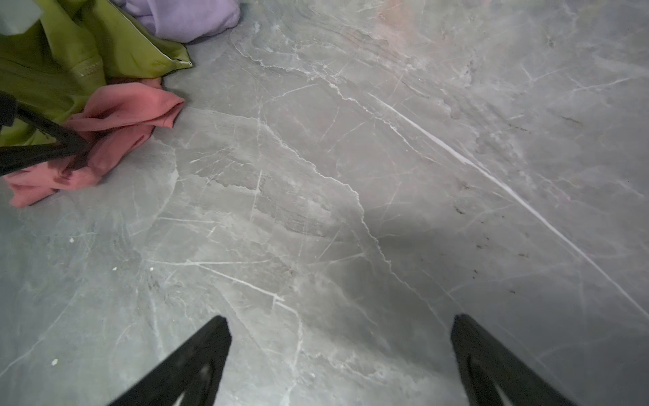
Operator: Which way should the camera pan to push the coral-pink soft fabric garment at (120,116) out of the frame as quickly as possible: left or right?
Robot: Right.
Operator: Is the claim 'the coral-pink soft fabric garment at (120,116) is not on the left side of the photo' correct?
Robot: No.
